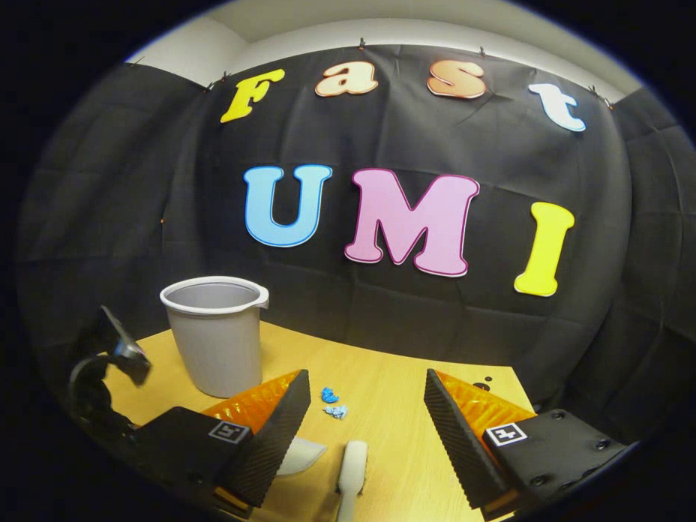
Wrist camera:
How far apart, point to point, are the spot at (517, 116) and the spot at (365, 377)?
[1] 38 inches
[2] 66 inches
1
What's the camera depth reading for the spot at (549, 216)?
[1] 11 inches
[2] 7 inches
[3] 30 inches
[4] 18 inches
4
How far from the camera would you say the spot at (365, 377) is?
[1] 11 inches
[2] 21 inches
2
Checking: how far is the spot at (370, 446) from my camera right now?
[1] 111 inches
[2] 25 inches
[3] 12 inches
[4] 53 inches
3
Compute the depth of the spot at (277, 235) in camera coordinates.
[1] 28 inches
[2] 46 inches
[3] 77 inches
1
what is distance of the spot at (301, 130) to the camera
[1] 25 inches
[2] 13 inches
1
